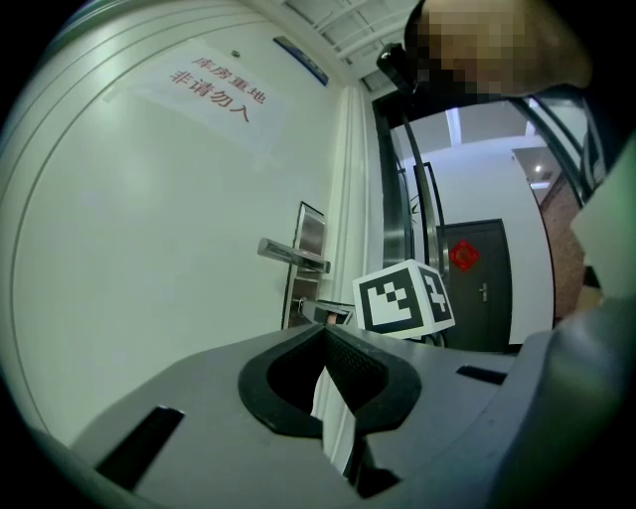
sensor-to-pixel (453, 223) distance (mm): 2851
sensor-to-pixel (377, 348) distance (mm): 69
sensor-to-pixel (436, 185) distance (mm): 1219
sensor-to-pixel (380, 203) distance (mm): 573
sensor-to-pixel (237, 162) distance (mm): 199
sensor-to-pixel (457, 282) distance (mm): 2568
